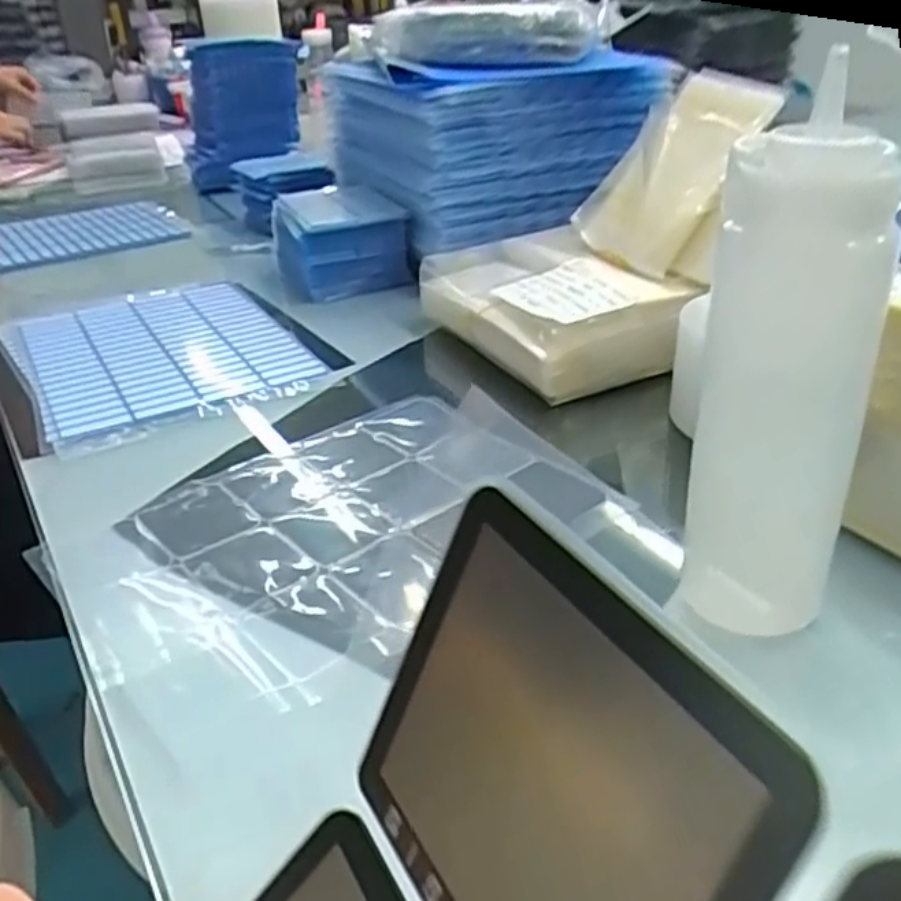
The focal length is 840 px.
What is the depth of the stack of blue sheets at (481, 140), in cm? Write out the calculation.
Endpoints: (329, 99), (674, 84)
Actual size ~ 34.9 cm
Apparent size = sqrt((674 - 329)**2 + (99 - 84)**2) = 345 px
Depth = focal length * actual size / apparent size = 840 * 34.9 / 345 = 85.0 cm
